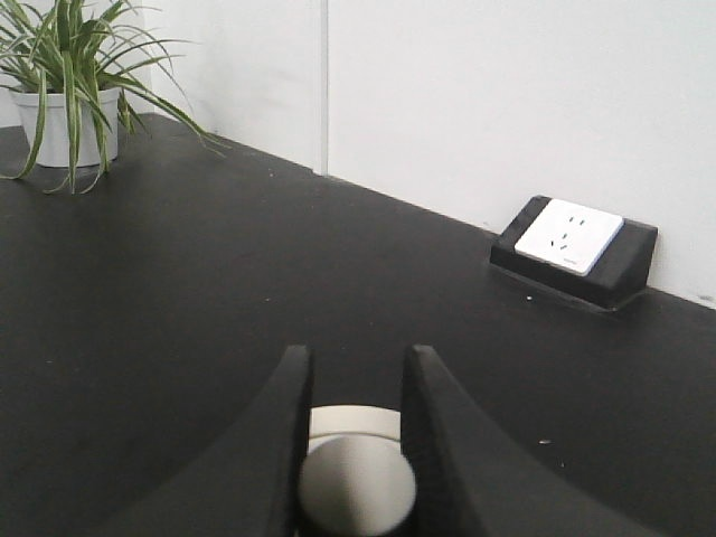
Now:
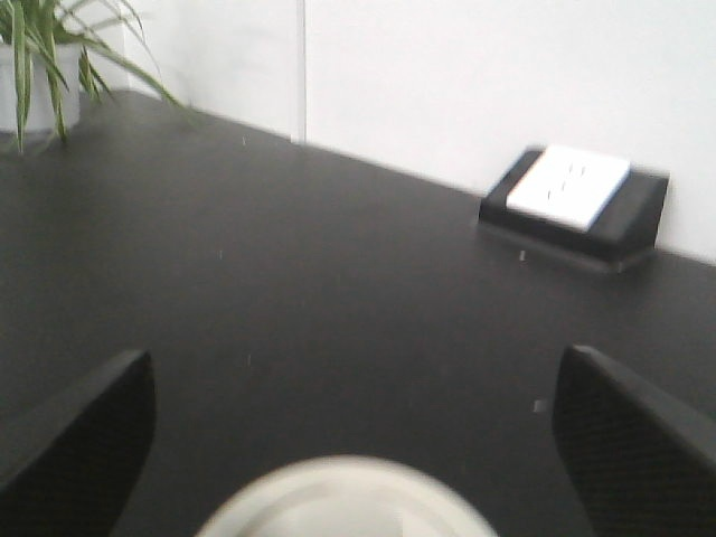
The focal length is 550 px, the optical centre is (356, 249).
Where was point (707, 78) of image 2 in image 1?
[690, 146]
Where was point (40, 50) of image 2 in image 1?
[88, 99]
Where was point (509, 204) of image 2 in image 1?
[517, 250]
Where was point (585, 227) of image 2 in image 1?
[584, 272]
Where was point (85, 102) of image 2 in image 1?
[122, 135]
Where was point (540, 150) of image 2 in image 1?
[545, 200]
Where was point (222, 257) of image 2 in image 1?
[269, 301]
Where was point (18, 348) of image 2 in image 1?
[116, 390]
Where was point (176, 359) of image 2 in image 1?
[246, 399]
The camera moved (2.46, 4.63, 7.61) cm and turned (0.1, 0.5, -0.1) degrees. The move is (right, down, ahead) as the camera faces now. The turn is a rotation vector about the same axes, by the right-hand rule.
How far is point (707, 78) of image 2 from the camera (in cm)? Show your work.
Match in image 1: (690, 146)
Lens distortion: small
With the camera's turn undone = (690, 146) rotated by (-0.1, -0.5, 0.1) degrees = (684, 148)
Parallax in y = 148 - 78 = 70 px
Pixels from centre = 148 - 249 = -101 px
Depth = (focal length * move down - pixels from centre * move ahead) / parallax = (550 * 4.63 - (-101) * 7.61) / 70 = (2546.5 - (-768.61)) / 70 = 3315.11 / 70 = 47.4 cm
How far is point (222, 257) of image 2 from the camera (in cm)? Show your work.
Match in image 1: (269, 301)
Lens distortion: small
With the camera's turn undone = (269, 301) rotated by (-0.1, -0.5, 0.1) degrees = (264, 302)
Parallax in y = 302 - 257 = 45 px
Pixels from centre = 302 - 249 = 53 px
Depth = (focal length * move down - pixels from centre * move ahead) / parallax = (550 * 4.63 - 53 * 7.61) / 45 = (2546.5 - 403.33) / 45 = 2143.17 / 45 = 47.6 cm
